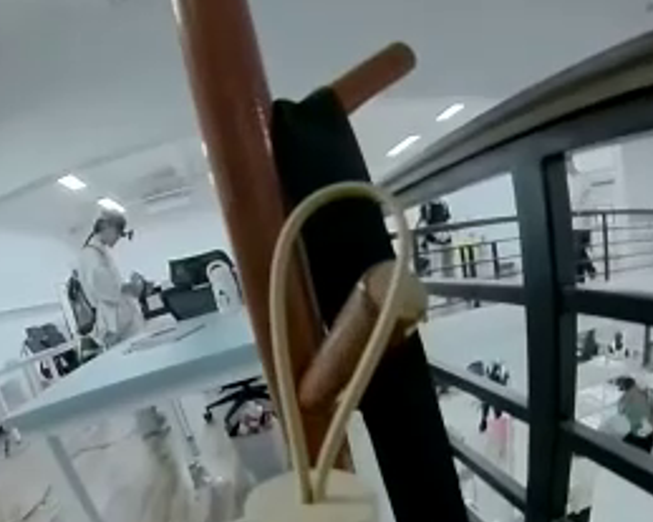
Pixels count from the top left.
Input: What's the depth of the surface at (530, 109) in this frame, in millimeters? Number only.
Output: 390
Input: Looking at this photo, what's the depth of the surface at (566, 419), in millimeters? Number only.
Output: 396
Input: Depth-wise, the surface at (321, 498) or the surface at (112, 472): which comes first?
Output: surface at (321, 498)
Input: How far do you reckon the surface at (568, 447) is from the surface at (321, 498), in millimeters? Number only.
Output: 459
Input: depth from camera for the surface at (109, 475)
I need it in millimeters. Number only.
Output: 1899
Input: The surface at (568, 447) and the surface at (51, 150): how much farther off is the second one, in millimeters? Number only.
Output: 2527
Input: For the log: distance between the surface at (566, 419) and the surface at (109, 475), in millimeters? Number only.
Output: 2493
